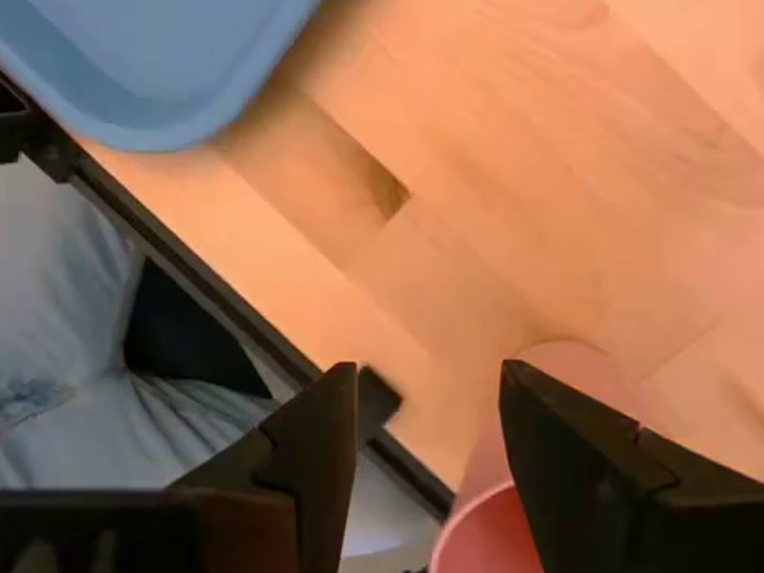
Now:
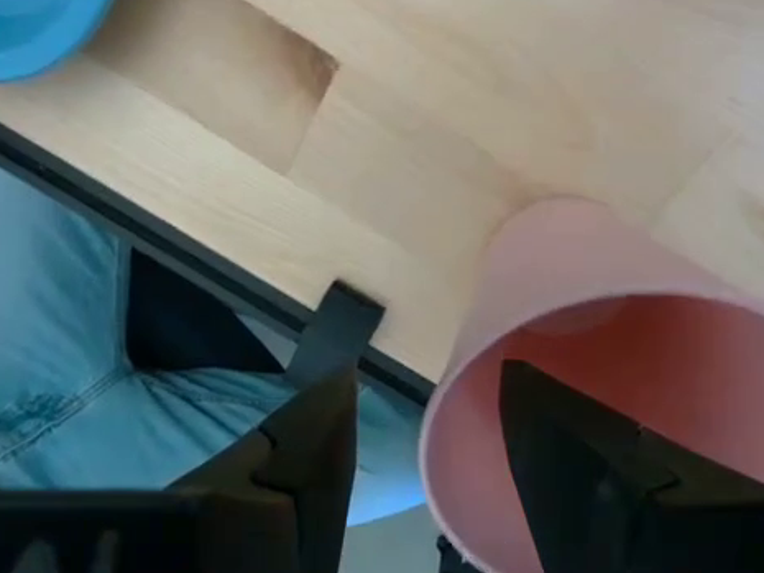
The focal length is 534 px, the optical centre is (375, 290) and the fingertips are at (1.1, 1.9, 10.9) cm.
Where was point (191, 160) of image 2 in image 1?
[265, 240]
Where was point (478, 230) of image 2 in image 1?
[499, 353]
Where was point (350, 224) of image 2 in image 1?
[388, 321]
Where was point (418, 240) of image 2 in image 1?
[444, 349]
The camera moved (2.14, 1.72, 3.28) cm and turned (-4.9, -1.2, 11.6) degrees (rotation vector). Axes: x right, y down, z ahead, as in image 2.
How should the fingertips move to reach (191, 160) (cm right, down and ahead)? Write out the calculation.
In image 1: (265, 240)
Lens distortion: small
Corrected for the turn = (265, 240) rotated by (4.9, 1.2, -11.6) degrees = (263, 216)
Shift in x = 263 - 191 = 72 px
Pixels from centre = 263 - 375 = -112 px
Depth = (focal length * move right - pixels from centre * move ahead) / shift = (534 * 2.14 - (-112) * 3.28) / 72 = (1142.76 - (-367.36)) / 72 = 1510.12 / 72 = 21.0 cm
Right of the camera = (x - centre x) * depth / focal length = (191 - 375) * 21.0 / 534 = -7.2 cm
Down from the camera = (y - centre y) * depth / focal length = (160 - 290) * 21.0 / 534 = -5.1 cm
Offset = (right, down, depth) - fingertips = (-7.2, -5.1, 21.0) - (1.1, 1.9, 10.9) = (-8.3, -7.0, 10.1) cm
Between the fingers? no
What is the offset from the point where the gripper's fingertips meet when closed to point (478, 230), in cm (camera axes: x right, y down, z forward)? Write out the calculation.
In image 1: (499, 353)
Lens distortion: small
Corrected for the turn = (499, 353) rotated by (4.9, 1.2, -11.6) degrees = (516, 280)
Shift in y = 280 - 230 = 50 px
Pixels from centre = 280 - 290 = -10 px
Depth = (focal length * move down - pixels from centre * move ahead) / shift = (534 * 1.72 - (-10) * 3.28) / 50 = (918.48 - (-32.8)) / 50 = 951.28 / 50 = 19.0 cm
Right of the camera = (x - centre x) * depth / focal length = (478 - 375) * 19.0 / 534 = 3.7 cm
Down from the camera = (y - centre y) * depth / focal length = (230 - 290) * 19.0 / 534 = -2.1 cm
Offset = (right, down, depth) - fingertips = (3.7, -2.1, 19.0) - (1.1, 1.9, 10.9) = (2.6, -4.0, 8.1) cm
Between the fingers? no
